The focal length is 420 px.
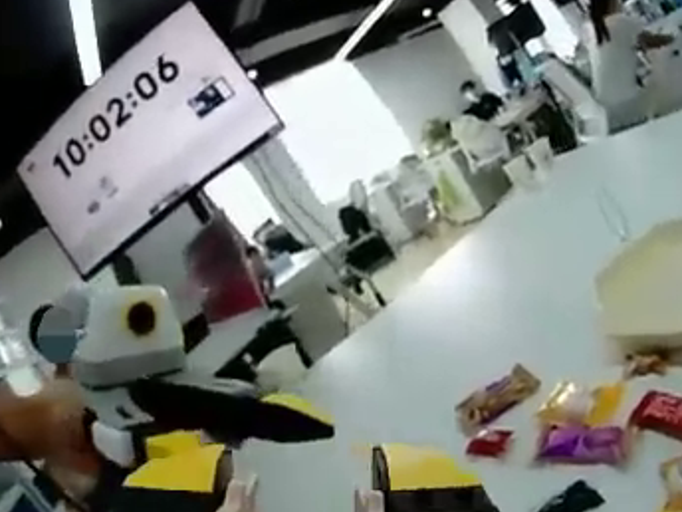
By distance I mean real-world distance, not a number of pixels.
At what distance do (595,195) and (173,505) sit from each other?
0.820 meters

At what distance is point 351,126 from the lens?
5388 millimetres

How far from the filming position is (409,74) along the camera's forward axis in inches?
215.83

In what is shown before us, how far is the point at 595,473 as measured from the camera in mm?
232

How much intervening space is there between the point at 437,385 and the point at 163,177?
2.253ft

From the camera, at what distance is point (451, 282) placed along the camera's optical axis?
778 mm

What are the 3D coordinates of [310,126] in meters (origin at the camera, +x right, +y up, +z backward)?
(-0.382, 1.689, -5.262)

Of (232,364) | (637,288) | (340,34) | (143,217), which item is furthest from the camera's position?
(340,34)

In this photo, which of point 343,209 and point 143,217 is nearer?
point 143,217

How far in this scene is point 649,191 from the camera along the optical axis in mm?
545

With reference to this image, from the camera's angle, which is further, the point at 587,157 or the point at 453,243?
the point at 453,243

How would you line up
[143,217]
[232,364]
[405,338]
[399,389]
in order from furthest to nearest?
[143,217], [232,364], [405,338], [399,389]

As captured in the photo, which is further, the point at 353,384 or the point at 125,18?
the point at 125,18

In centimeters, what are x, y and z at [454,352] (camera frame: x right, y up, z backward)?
(15.3, -12.8, -53.5)

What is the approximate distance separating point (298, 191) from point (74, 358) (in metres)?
5.035

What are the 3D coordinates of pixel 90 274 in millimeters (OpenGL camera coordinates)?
(-602, -47, -882)

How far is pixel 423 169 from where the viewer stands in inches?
179.82

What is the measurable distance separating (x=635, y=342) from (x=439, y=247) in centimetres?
378.4

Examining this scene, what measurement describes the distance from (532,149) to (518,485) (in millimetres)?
968

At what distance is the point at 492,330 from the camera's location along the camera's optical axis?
0.524 meters

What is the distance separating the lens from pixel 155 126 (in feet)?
2.619

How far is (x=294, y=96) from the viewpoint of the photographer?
5235 mm

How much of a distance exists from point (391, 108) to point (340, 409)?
539.1 cm
